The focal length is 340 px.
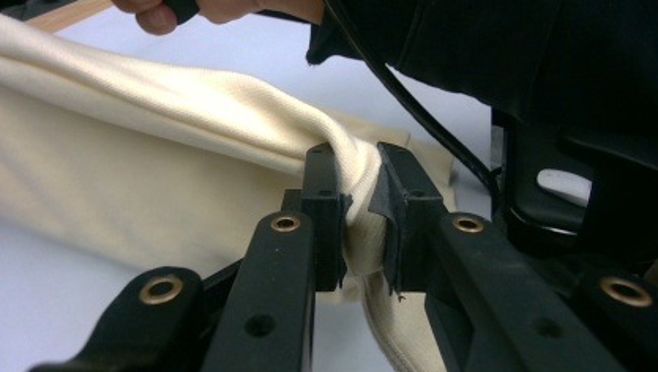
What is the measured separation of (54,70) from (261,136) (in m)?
0.071

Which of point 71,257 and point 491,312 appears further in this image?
point 71,257

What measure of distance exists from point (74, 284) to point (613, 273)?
24.6 centimetres

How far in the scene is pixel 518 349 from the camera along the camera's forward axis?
47 mm

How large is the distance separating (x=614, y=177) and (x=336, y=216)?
369mm

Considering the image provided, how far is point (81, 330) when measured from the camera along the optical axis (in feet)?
0.598

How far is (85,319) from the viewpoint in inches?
7.33

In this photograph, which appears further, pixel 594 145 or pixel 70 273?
pixel 594 145

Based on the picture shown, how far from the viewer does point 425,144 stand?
12.16 inches

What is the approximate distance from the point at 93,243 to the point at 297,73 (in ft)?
0.844

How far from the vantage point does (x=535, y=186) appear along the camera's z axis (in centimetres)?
71.0

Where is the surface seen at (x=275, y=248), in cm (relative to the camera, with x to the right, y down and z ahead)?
(-1.1, 1.2, 6.8)

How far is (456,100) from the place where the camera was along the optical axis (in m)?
0.365

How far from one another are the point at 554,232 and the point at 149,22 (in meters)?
0.739

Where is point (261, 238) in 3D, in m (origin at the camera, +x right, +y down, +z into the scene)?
(-0.014, 0.011, 0.070)

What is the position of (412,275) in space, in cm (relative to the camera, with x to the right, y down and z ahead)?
(2.1, 2.2, 8.5)

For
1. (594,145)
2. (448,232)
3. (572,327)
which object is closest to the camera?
(572,327)

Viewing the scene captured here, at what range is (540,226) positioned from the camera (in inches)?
25.87

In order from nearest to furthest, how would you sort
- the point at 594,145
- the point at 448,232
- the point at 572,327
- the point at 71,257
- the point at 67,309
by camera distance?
the point at 572,327, the point at 448,232, the point at 67,309, the point at 71,257, the point at 594,145

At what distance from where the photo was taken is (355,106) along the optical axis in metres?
0.342

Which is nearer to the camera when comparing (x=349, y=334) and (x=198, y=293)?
(x=198, y=293)

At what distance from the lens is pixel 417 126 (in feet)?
1.070

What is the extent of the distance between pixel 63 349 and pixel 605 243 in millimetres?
492
